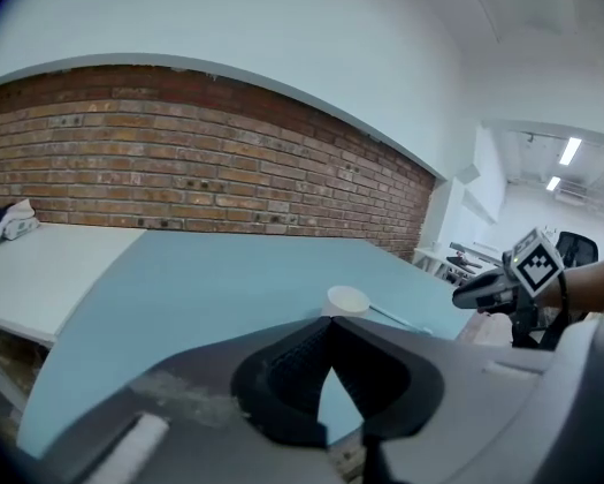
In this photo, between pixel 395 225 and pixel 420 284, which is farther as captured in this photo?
pixel 395 225

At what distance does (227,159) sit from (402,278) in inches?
33.29

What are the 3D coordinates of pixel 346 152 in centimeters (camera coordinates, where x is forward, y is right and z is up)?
(84.2, 23.6, 48.2)

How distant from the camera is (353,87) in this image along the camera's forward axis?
58.9 centimetres

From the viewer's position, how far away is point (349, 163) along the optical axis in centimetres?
87.2

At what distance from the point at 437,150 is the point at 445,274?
1253 mm

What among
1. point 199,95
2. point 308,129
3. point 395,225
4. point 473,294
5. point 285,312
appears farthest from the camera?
point 395,225

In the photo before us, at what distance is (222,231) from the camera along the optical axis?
2.449 ft

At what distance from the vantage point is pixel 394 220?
1.201m

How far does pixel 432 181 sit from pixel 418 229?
0.472 m

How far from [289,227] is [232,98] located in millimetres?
633

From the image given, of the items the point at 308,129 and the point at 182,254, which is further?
the point at 308,129

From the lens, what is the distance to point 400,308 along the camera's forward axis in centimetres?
42.4

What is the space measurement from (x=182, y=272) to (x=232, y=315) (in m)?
0.208

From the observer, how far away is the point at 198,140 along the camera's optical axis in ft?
1.872

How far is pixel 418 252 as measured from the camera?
1465 mm

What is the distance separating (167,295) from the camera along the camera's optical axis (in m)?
0.329

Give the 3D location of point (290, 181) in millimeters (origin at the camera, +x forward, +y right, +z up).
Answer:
(787, -57, 283)

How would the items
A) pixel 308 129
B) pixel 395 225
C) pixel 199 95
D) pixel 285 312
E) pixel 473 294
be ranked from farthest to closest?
1. pixel 395 225
2. pixel 308 129
3. pixel 199 95
4. pixel 285 312
5. pixel 473 294

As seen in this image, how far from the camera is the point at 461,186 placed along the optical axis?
3.976 feet

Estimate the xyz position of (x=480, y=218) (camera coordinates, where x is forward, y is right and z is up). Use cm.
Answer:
(232.8, 342.0, 39.6)

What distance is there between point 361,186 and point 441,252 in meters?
0.847

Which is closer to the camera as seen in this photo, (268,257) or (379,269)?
(268,257)
